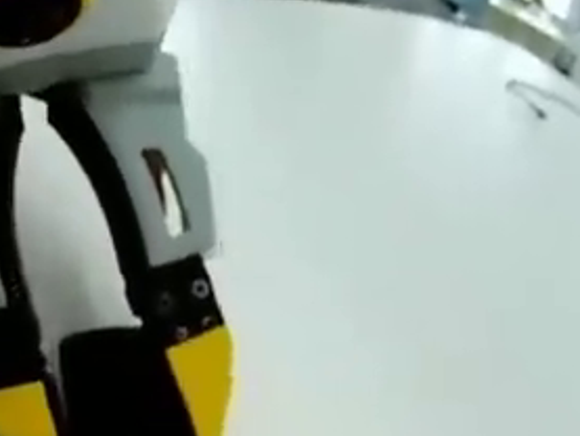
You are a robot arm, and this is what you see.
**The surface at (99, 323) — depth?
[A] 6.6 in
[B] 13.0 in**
A

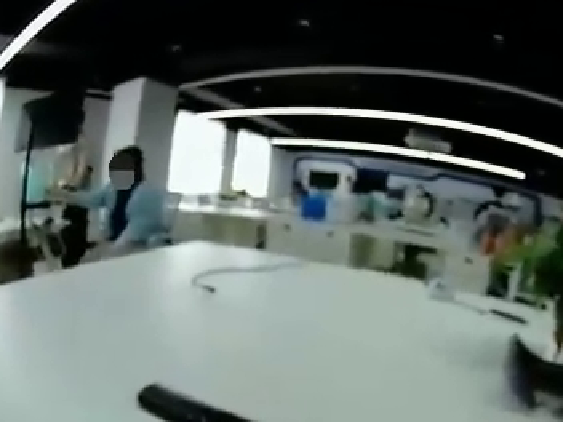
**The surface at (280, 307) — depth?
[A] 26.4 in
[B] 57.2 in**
A

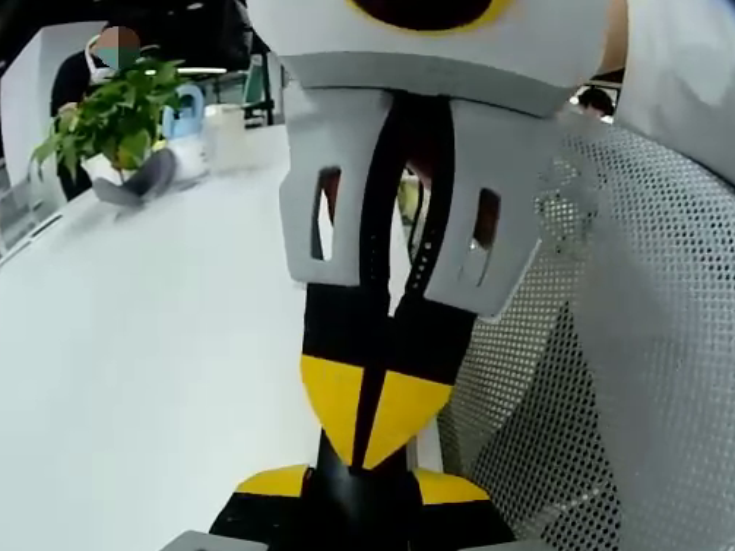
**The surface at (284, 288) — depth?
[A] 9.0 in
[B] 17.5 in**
A

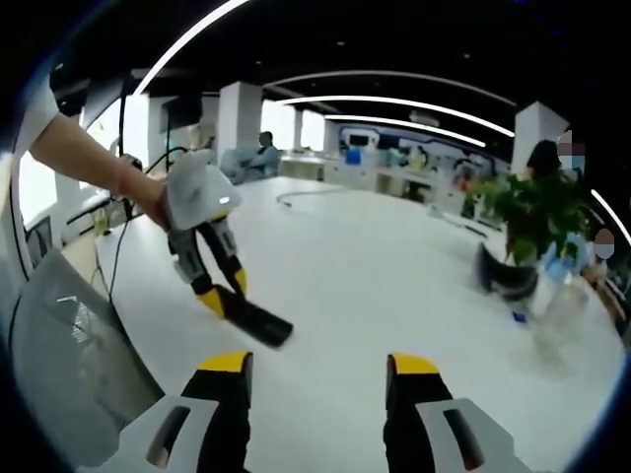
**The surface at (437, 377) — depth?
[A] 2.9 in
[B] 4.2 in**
A

